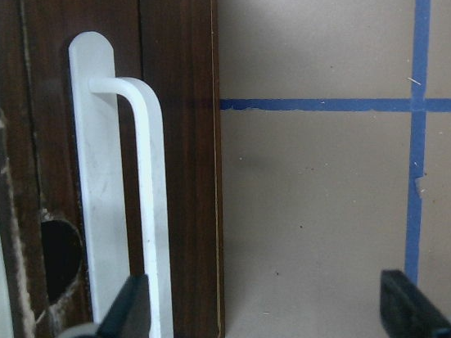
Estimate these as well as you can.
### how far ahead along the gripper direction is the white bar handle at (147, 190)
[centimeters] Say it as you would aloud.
Two centimetres.

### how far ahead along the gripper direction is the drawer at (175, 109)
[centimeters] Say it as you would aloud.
Eleven centimetres.

